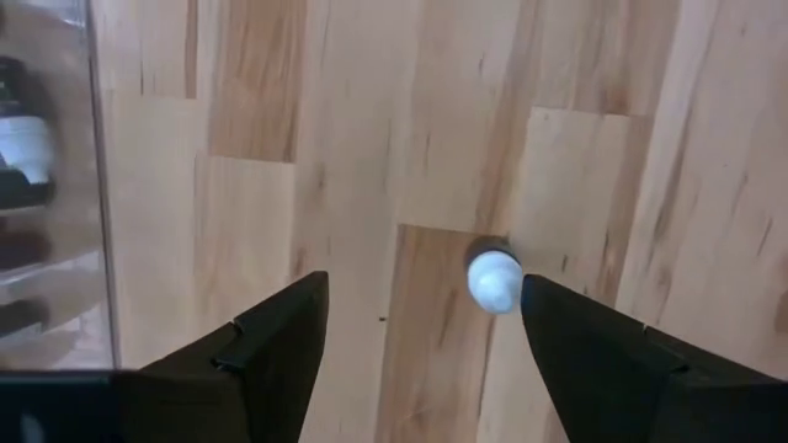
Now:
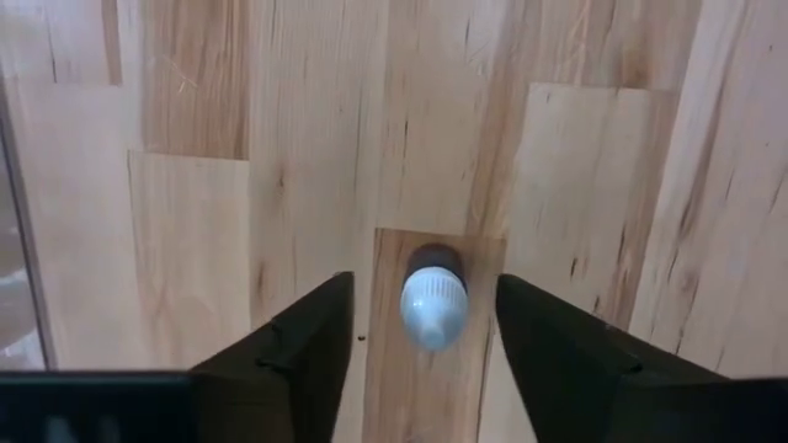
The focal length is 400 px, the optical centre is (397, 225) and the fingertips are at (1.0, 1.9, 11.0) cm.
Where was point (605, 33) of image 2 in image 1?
[593, 68]
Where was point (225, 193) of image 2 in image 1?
[274, 191]
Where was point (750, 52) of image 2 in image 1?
[711, 87]
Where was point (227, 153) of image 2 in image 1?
[277, 157]
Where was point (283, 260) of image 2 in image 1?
[320, 248]
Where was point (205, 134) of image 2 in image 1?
[260, 141]
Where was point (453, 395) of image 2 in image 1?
[459, 376]
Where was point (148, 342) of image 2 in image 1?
[199, 312]
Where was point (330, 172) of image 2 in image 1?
[363, 176]
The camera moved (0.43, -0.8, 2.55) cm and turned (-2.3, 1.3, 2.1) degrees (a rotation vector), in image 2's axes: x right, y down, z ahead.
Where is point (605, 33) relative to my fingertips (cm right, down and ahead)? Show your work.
Same point in image 1: (593, 68)
Lens distortion: small
With the camera's turn undone = (593, 68) rotated by (2.3, -1.3, -2.1) degrees = (579, 44)
Shift in x = 579 − 605 = -26 px
Pixels from centre = 579 − 397 = 182 px
Depth = (focal length × move right − pixels from centre × move ahead) / shift = (400 × 0.43 − 182 × 2.55) / (-26) = (172 − 464.1) / (-26) = -292.1 / (-26) = 11.2 cm
Right of the camera = (x − centre x) × depth / focal length = (605 − 397) × 11.2 / 400 = 5.8 cm
Down from the camera = (y − centre y) × depth / focal length = (33 − 225) × 11.2 / 400 = -5.4 cm
Offset = (right, down, depth) − fingertips = (5.8, -5.4, 11.2) − (1.0, 1.9, 11.0) = (4.8, -7.3, 0.2) cm
Would closing now pinch that exact spot? no
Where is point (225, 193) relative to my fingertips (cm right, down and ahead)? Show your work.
Same point in image 1: (274, 191)
Lens distortion: small
With the camera's turn undone = (274, 191) rotated by (2.3, -1.3, -2.1) degrees = (262, 179)
Shift in x = 262 − 225 = 37 px
Pixels from centre = 262 − 397 = -135 px
Depth = (focal length × move right − pixels from centre × move ahead) / shift = (400 × 0.43 − (-135) × 2.55) / 37 = (172 − (-344.25)) / 37 = 516.25 / 37 = 14.0 cm
Right of the camera = (x − centre x) × depth / focal length = (225 − 397) × 14.0 / 400 = -6.0 cm
Down from the camera = (y − centre y) × depth / focal length = (193 − 225) × 14.0 / 400 = -1.1 cm
Offset = (right, down, depth) − fingertips = (-6.0, -1.1, 14.0) − (1.0, 1.9, 11.0) = (-7.0, -3.0, 3.0) cm
Would closing now pinch that exact spot? no
